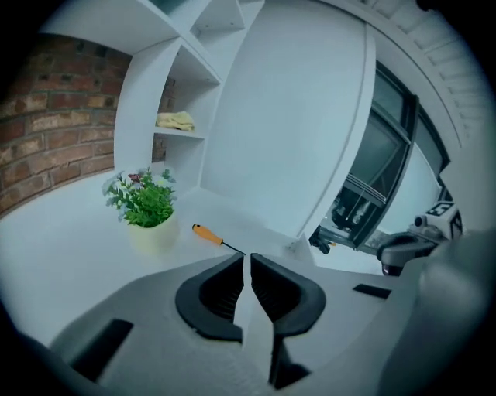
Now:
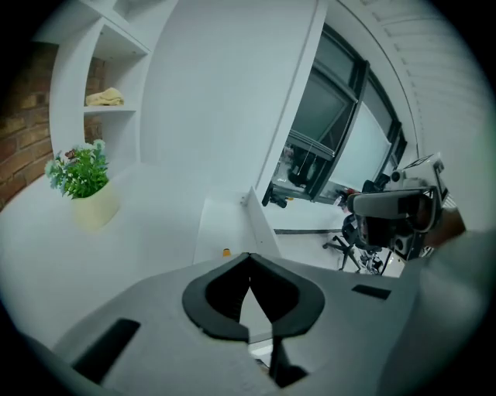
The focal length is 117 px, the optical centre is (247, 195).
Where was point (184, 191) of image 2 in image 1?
[242, 232]
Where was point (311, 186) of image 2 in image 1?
[357, 232]
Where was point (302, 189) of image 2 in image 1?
[346, 233]
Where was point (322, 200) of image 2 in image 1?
[365, 249]
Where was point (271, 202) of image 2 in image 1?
[314, 245]
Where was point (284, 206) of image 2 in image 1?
[326, 251]
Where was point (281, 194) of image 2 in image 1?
[324, 238]
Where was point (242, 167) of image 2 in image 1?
[293, 207]
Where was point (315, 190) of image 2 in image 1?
[360, 238]
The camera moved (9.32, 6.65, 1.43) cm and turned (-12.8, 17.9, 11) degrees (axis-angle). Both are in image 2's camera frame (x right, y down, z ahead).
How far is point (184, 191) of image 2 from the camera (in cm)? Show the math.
Match in image 1: (242, 232)
Lens distortion: too large to triangulate
Depth by eye ≈ 36.9 cm
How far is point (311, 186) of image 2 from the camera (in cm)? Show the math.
Match in image 1: (357, 232)
Lens distortion: too large to triangulate
Depth by eye ≈ 153.5 cm
